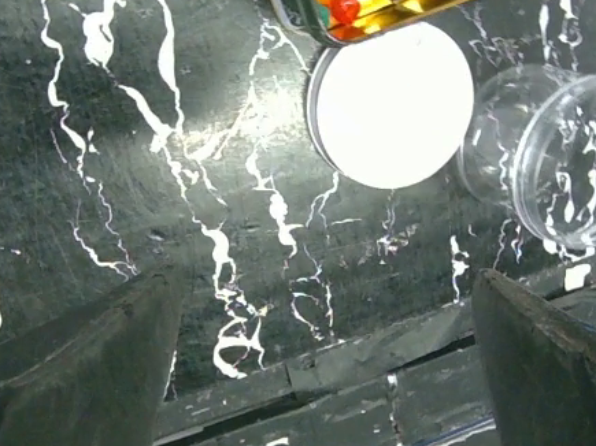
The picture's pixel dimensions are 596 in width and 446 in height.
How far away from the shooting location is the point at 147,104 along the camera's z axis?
259 millimetres

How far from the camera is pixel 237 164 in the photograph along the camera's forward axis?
11.04 inches

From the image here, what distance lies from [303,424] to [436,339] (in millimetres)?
96

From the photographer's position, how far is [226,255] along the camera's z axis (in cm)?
29.6

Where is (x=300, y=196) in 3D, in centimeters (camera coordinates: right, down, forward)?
(0.2, -1.3, 29.6)

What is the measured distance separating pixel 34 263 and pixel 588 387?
24.6 cm

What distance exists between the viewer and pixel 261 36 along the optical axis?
0.859ft

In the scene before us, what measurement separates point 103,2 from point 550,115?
19.3 centimetres

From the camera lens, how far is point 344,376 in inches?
13.95

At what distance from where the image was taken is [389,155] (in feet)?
0.94

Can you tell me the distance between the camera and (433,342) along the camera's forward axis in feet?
1.20

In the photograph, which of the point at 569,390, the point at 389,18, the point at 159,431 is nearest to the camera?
the point at 569,390

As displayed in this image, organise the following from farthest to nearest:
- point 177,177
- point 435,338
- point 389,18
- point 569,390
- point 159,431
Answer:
point 435,338 → point 159,431 → point 177,177 → point 389,18 → point 569,390

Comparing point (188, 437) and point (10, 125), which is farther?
point (188, 437)

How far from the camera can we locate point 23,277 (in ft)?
0.89

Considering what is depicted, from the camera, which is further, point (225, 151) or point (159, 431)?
point (159, 431)

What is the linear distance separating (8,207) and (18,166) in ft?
0.06

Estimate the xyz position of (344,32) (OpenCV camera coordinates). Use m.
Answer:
(0.018, -0.074, 0.228)

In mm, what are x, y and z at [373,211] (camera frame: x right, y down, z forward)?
(40, -6, 311)

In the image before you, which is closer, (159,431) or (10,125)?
(10,125)

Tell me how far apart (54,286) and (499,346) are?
215mm

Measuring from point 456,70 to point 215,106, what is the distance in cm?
11.7

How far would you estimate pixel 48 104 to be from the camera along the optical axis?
24.8cm
